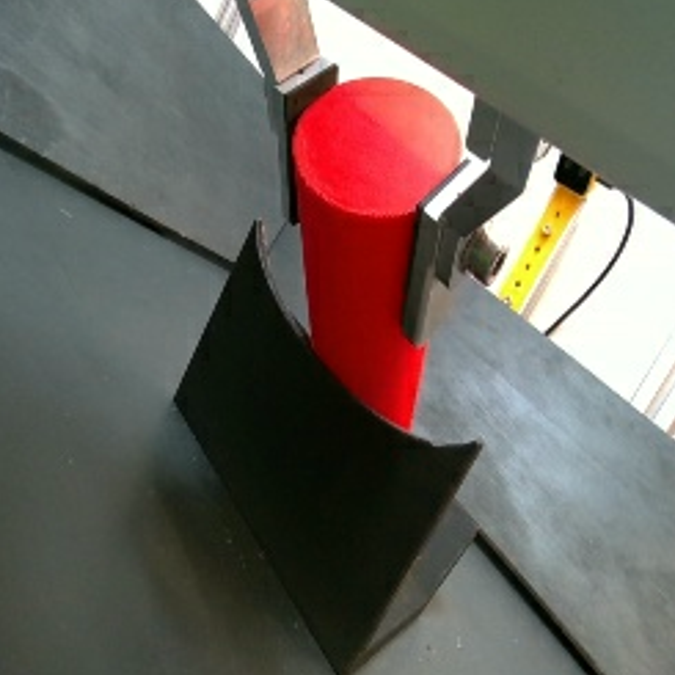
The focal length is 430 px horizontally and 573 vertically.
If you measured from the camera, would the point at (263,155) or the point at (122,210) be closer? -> the point at (122,210)
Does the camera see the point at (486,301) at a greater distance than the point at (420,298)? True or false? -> true
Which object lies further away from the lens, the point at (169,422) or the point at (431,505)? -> the point at (169,422)
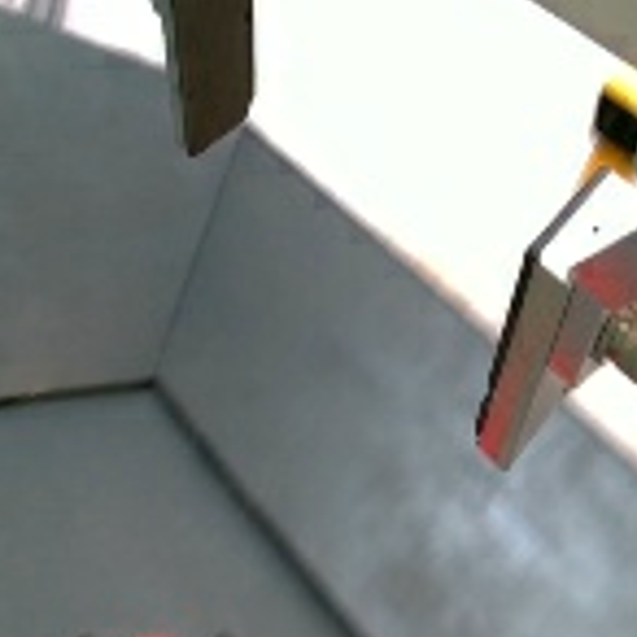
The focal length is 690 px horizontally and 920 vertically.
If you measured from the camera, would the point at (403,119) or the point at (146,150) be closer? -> the point at (146,150)
